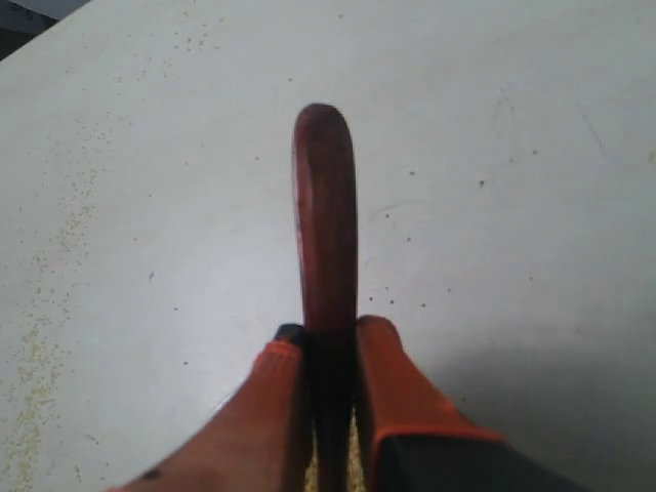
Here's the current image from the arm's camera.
The camera sees the point at (x=204, y=177) at a depth of 28.7 centimeters.
The depth at the point at (x=316, y=414) is 10.8 centimeters.
Of the point at (x=562, y=252) and the point at (x=267, y=399), the camera is closer to the point at (x=267, y=399).
Measured from the camera, the point at (x=31, y=30) is 71.4 centimeters away.
Comparing the point at (x=478, y=195) and the point at (x=269, y=331), the more distant object is the point at (x=269, y=331).
Measured in 3D, the distance from the point at (x=269, y=331) to the point at (x=562, y=252) is 13.2 centimeters.
